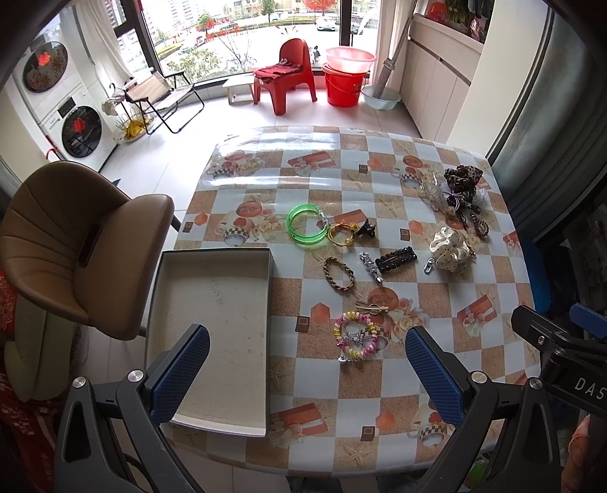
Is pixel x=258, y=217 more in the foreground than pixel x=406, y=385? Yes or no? no
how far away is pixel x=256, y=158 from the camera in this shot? Along the camera's viewing axis, pixel x=256, y=158 is 50.6 centimetres out.
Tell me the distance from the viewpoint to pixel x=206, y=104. From the lens, pixel x=206, y=104 is about 171.0 centimetres away.
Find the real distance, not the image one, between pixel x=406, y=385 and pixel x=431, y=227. The vector from pixel x=406, y=385 to pixel x=431, y=227 has a length of 30.0 centimetres.
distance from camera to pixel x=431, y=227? The picture puts pixel x=431, y=227 at a depth of 41.8 centimetres.
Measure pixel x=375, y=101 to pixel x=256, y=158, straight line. Taking depth into account, pixel x=375, y=101 and pixel x=256, y=158 are 151.0 centimetres apart.
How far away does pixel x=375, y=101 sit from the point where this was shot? Seen from the camera, pixel x=375, y=101 lies at a depth of 145.2 centimetres.
